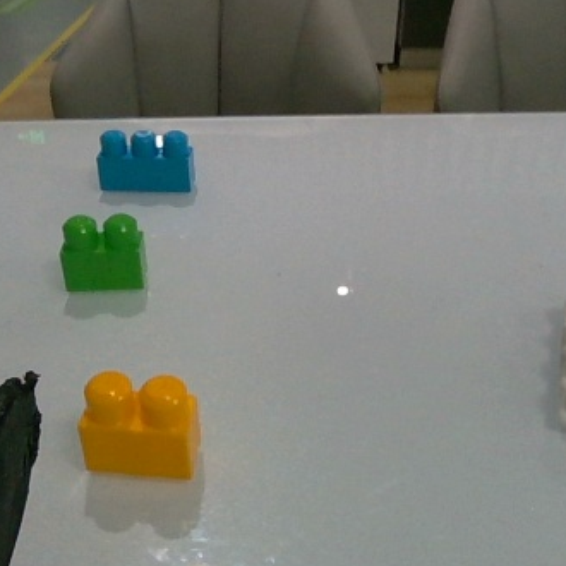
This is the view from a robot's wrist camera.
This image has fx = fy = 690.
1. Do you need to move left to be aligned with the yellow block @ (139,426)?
yes
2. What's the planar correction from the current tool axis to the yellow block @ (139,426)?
6.1 centimeters left / 21.6 centimeters down
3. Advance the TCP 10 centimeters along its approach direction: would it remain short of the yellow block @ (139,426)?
yes
